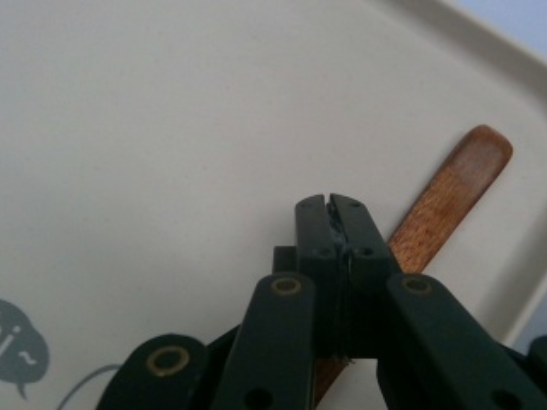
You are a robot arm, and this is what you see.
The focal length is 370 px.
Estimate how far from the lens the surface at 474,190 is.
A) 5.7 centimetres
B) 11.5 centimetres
B
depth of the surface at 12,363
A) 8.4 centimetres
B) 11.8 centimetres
B
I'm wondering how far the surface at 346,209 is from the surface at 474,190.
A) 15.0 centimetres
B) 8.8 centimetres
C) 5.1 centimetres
C
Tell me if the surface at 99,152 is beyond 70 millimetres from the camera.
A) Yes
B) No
A
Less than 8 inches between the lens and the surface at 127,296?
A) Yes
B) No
A
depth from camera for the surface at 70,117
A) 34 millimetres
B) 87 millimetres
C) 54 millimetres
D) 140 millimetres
D
